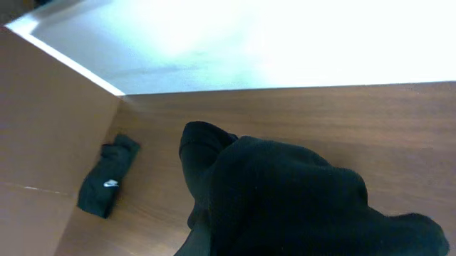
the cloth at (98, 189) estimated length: 28 centimetres.
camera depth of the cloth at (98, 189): 76 centimetres.
